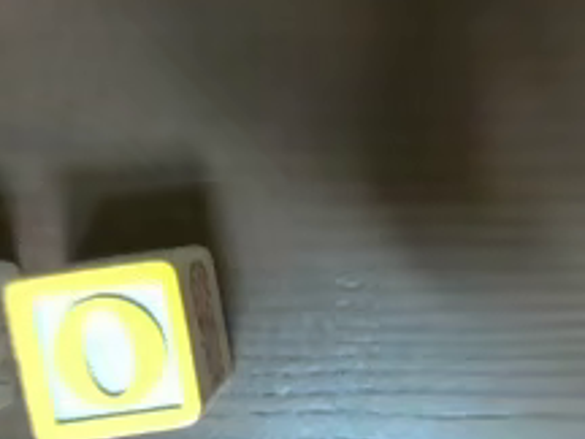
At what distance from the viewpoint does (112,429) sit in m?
0.159

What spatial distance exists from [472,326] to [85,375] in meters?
0.076

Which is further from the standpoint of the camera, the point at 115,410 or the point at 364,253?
the point at 364,253

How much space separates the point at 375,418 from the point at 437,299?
29 millimetres

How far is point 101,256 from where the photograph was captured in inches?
7.45

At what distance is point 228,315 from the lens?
0.187 metres

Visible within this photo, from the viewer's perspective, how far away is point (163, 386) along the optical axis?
0.157 metres

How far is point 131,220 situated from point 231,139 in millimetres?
26

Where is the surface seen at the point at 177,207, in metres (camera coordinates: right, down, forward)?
(-0.022, -0.002, 0.187)

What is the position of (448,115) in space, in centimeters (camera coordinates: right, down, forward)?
(3.2, -2.1, 17.9)

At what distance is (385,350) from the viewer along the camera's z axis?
0.183 metres

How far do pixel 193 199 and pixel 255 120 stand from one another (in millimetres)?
20

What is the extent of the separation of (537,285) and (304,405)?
5.5cm

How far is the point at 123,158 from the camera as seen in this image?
0.187 metres

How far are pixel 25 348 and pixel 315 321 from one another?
0.181 feet

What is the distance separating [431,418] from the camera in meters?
0.183

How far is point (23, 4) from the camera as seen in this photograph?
0.617 ft

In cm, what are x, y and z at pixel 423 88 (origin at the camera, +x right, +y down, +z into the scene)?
(2.7, -2.6, 17.9)

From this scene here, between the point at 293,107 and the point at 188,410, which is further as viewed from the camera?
the point at 293,107

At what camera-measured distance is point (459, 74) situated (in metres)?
0.178
